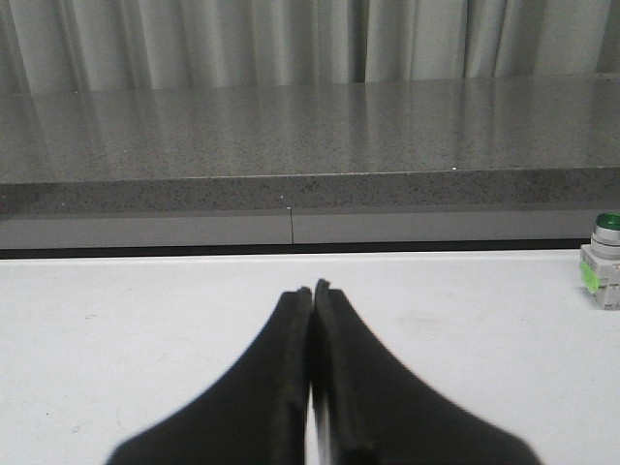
**Question:** Please give distance of pixel (33,20) from pixel (195,422).
a: 857 millimetres
b: 1245 millimetres
**Answer:** b

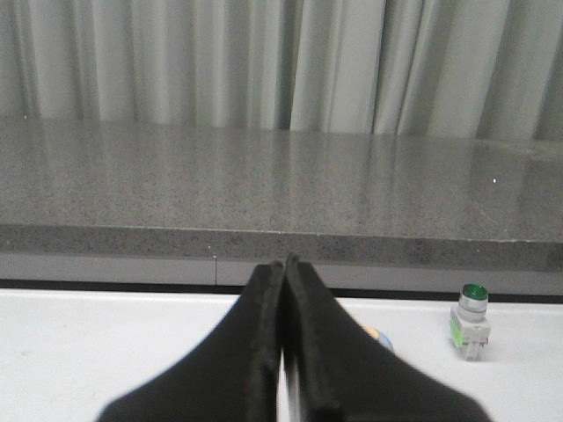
**Question:** Please give distance of pixel (451,391) from pixel (18,386).
a: 240 millimetres
b: 474 millimetres
c: 939 millimetres
d: 1858 millimetres
**Answer:** b

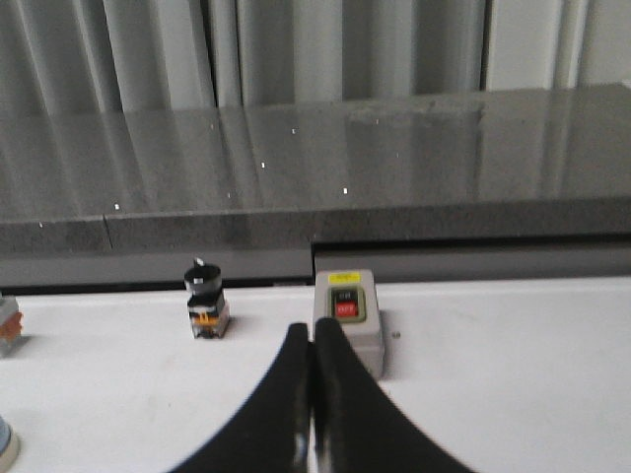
**Question:** Please give distance of pixel (508,459) from pixel (437,40).
a: 2819 millimetres
b: 920 millimetres
c: 1610 millimetres
d: 525 millimetres
**Answer:** b

